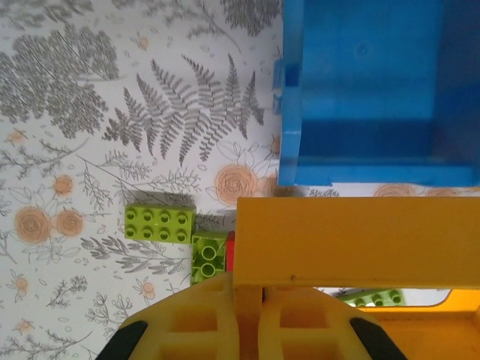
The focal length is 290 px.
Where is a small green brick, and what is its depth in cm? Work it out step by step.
Pixel: (152, 223)
Opposite edges: (125, 221), (193, 225)
Size in the image = √((193 - 125)² + (225 - 221)²) = 68 px
True size ≈ 6.4 cm
Distance from the camera = focal length × true size / size in the image = 290 × 6.4 / 68 = 27.3 cm
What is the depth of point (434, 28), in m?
0.25
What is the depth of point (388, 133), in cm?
26.1
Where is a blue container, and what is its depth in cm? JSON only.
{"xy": [380, 74], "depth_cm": 25.7}
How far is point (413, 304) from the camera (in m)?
0.28
